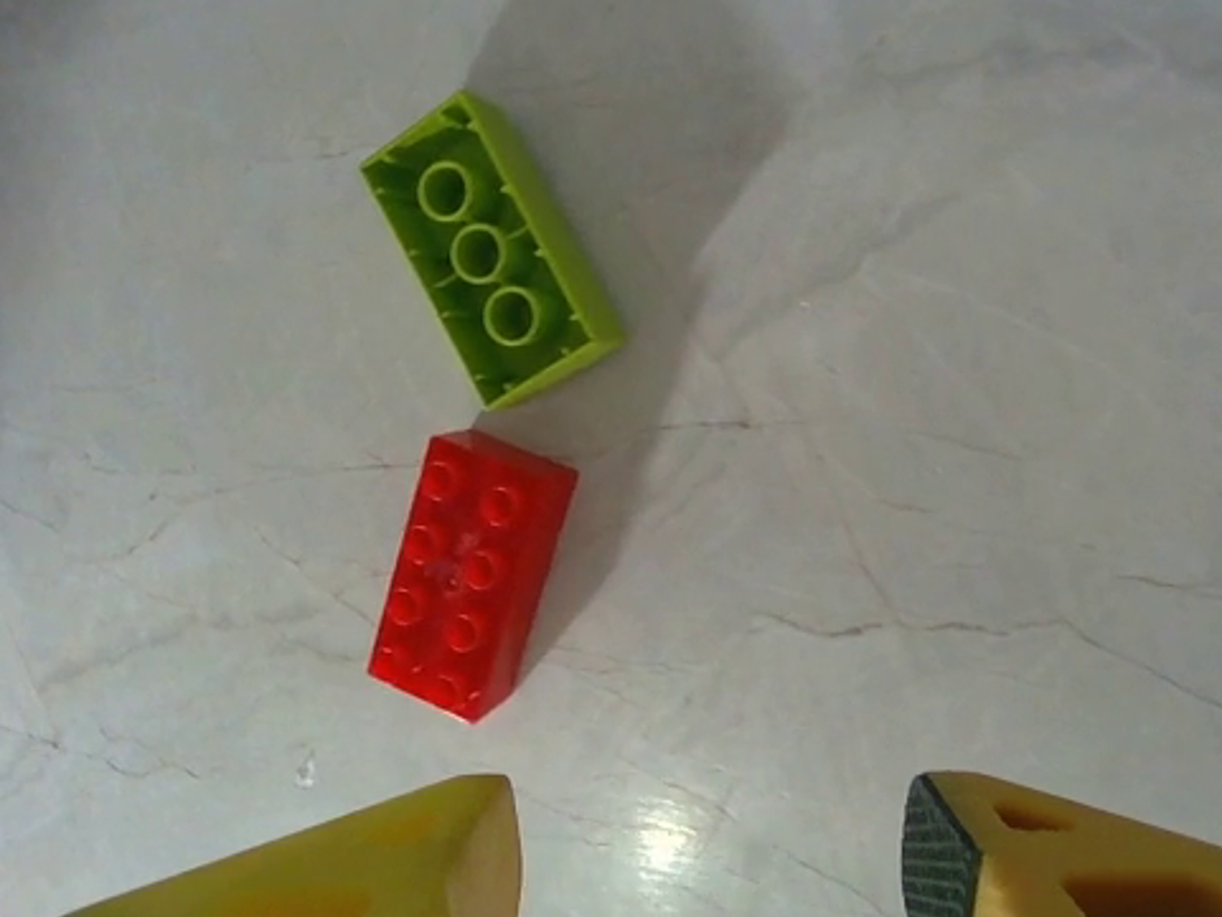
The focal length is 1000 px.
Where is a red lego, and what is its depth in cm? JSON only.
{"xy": [473, 572], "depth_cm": 22.8}
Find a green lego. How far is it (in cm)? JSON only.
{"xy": [494, 250], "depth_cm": 23.0}
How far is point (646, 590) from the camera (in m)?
0.243
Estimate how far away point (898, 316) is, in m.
0.220
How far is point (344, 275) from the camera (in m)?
0.256
